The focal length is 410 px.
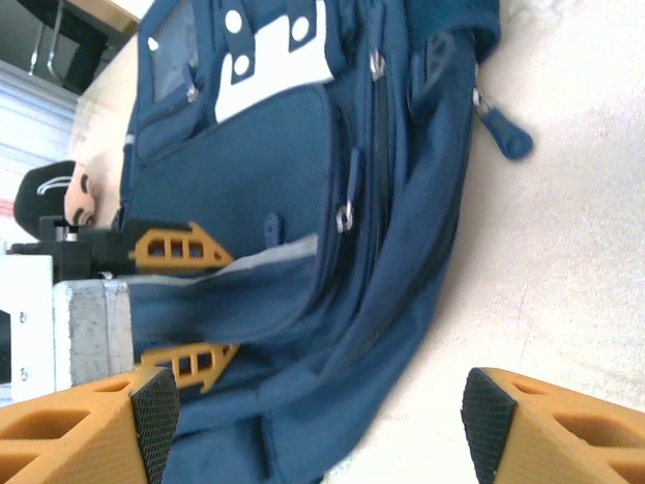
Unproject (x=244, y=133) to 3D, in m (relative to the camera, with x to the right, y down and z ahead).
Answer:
(-0.049, -0.068, 0.253)

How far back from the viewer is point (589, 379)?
15.9cm

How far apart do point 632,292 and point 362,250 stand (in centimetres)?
11.0

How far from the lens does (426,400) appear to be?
0.200 m

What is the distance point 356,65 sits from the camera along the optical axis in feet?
0.697

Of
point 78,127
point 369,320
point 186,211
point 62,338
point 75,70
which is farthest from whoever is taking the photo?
point 75,70

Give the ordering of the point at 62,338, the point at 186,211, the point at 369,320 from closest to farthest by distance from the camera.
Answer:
the point at 62,338 → the point at 369,320 → the point at 186,211

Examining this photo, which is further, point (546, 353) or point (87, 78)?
point (87, 78)

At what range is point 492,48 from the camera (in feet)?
0.690

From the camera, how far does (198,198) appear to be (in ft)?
0.915

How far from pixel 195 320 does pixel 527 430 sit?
19.5 cm

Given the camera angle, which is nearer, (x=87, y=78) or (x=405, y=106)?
(x=405, y=106)

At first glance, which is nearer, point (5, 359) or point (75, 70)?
point (5, 359)

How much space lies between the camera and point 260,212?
0.776 feet

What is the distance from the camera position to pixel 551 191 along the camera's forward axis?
0.184 m

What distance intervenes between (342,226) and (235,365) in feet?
0.337

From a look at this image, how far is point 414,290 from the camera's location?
19.6 centimetres

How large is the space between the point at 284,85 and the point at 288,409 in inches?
7.36

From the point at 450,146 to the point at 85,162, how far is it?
0.666 metres

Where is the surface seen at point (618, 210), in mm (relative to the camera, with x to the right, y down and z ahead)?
(122, -13, 166)

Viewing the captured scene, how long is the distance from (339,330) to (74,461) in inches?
5.82

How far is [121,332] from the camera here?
0.140 metres

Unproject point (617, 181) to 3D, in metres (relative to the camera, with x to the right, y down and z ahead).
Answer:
(0.124, -0.025, 0.168)
